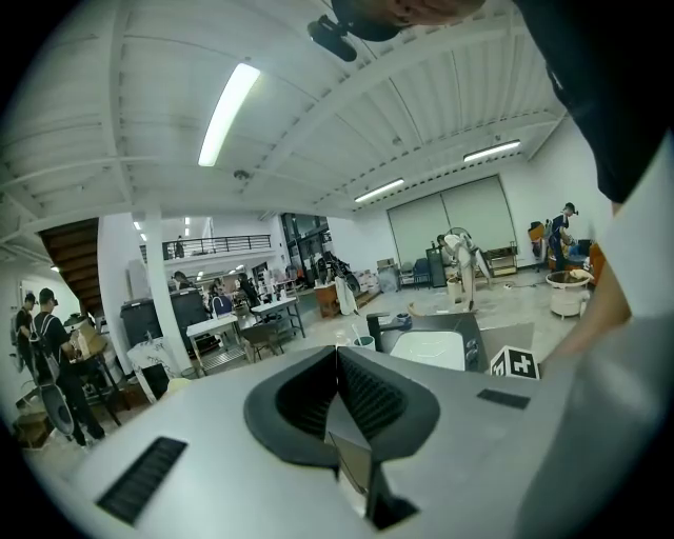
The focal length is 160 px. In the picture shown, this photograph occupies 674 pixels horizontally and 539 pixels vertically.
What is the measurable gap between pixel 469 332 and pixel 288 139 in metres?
2.43

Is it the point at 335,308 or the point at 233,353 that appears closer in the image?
the point at 233,353

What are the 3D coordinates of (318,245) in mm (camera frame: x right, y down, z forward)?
(-515, -709, 4677)

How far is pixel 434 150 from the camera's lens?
7.083ft

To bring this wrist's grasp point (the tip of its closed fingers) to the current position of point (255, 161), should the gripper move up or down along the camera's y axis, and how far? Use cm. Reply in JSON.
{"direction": "up", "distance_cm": 162.7}

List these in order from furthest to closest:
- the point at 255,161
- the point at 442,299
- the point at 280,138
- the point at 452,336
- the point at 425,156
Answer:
1. the point at 442,299
2. the point at 425,156
3. the point at 255,161
4. the point at 280,138
5. the point at 452,336

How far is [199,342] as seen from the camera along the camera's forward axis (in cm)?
193.6

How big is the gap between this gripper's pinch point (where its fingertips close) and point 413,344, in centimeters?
69.8

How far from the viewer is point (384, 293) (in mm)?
4633

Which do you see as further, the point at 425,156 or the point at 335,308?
the point at 335,308

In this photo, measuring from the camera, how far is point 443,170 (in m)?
3.04

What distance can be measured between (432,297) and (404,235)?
2011 mm

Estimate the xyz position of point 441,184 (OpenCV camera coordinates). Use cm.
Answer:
(283.0, -227.6, 350.8)

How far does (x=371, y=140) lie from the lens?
200.2 cm

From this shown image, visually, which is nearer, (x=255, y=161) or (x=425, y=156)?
(x=255, y=161)

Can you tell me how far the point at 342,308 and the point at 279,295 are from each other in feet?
4.72

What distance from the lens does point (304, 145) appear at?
1.88 meters

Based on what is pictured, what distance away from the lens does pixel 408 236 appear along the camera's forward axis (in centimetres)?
434.9

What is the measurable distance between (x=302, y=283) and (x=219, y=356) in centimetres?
319.4

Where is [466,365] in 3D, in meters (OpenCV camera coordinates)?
(0.445, 0.330, 0.406)

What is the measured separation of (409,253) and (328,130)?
3.79 metres

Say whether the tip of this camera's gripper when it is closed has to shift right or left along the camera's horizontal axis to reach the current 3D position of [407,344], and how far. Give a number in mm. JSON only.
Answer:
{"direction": "right", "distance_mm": 320}

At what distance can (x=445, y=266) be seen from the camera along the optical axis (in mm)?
3780

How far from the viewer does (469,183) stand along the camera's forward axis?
3259 millimetres

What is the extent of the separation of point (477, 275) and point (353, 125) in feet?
13.21

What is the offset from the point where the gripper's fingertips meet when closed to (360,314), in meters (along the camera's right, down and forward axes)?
(0.534, 0.926, 3.280)

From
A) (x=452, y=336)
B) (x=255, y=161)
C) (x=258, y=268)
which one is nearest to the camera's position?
(x=452, y=336)
